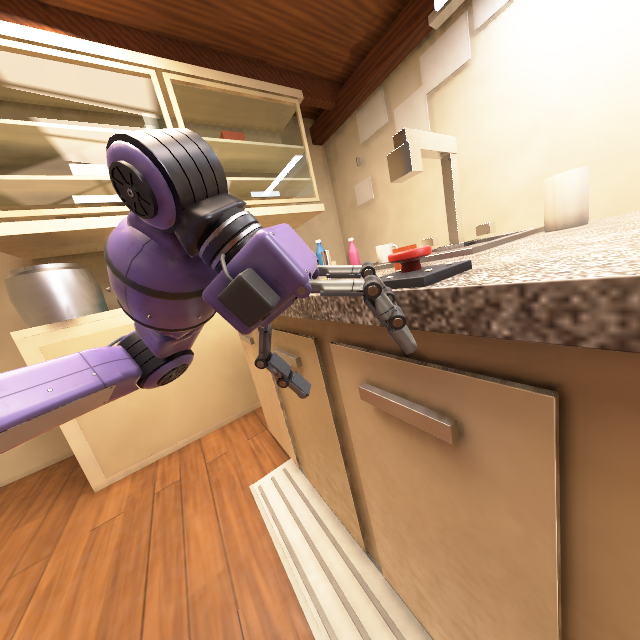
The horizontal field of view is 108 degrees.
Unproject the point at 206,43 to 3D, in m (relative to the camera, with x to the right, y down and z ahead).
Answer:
(-0.809, -1.972, 1.654)

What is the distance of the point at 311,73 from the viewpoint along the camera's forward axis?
2.11m

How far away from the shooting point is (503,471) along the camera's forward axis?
0.923 ft

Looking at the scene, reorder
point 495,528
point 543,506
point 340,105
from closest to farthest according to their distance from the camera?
point 543,506 → point 495,528 → point 340,105

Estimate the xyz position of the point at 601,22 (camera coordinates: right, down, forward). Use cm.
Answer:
(137.1, -144.9, 113.0)

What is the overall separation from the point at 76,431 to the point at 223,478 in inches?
34.42

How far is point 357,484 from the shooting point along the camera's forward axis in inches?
26.54

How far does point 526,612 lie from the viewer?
1.034 feet

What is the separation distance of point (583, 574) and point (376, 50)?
114.88 inches

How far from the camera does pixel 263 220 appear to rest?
6.361 ft

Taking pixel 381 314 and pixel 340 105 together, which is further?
pixel 340 105

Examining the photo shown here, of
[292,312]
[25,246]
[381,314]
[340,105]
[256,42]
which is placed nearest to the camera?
[381,314]

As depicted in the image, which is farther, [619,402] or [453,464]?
[453,464]

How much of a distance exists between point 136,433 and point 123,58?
2185 millimetres

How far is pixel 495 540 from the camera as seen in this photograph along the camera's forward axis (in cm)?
32.1

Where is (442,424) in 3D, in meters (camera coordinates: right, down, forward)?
(0.165, 0.141, 0.313)

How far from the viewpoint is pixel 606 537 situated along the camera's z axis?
0.23 metres

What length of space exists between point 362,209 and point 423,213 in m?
0.78

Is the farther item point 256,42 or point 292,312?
point 256,42

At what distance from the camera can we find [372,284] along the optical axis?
0.18 meters

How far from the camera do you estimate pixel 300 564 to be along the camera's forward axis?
770mm

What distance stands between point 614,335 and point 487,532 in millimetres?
345

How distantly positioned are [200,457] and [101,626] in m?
0.70
